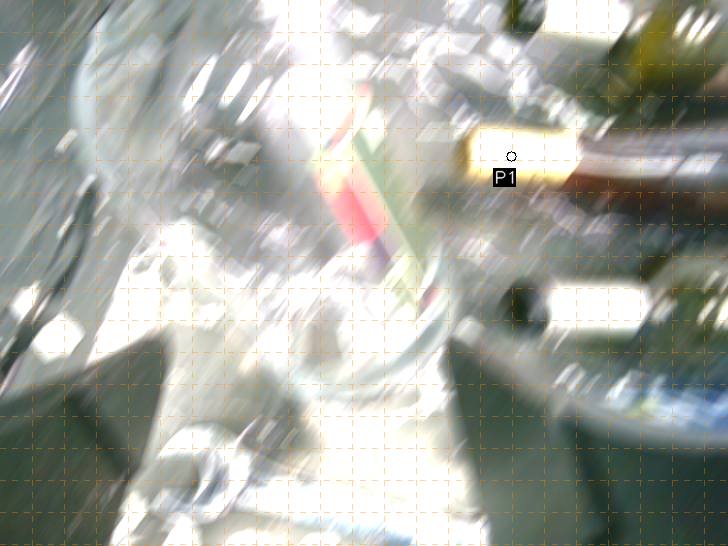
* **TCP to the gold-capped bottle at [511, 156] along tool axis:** 15.2 cm
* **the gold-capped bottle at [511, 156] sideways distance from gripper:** right by 11.9 cm
